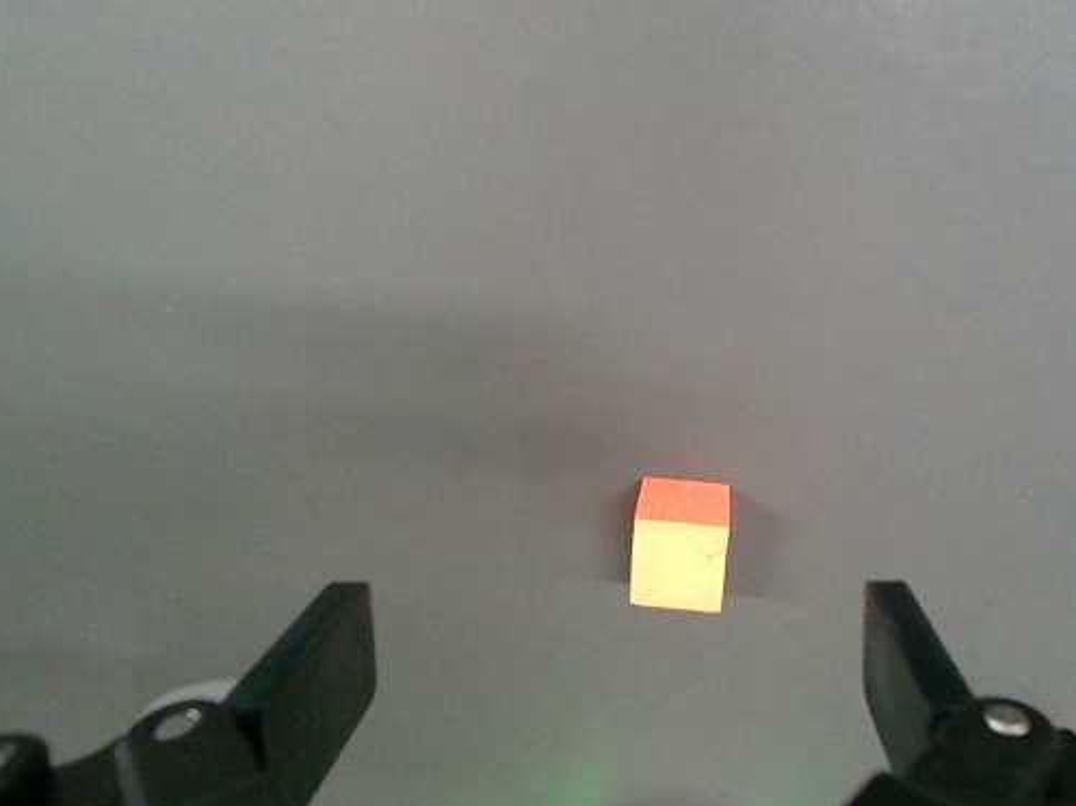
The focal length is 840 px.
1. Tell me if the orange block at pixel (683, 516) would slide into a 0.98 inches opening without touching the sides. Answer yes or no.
No.
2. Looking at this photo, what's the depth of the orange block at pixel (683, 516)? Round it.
Around 53 centimeters.
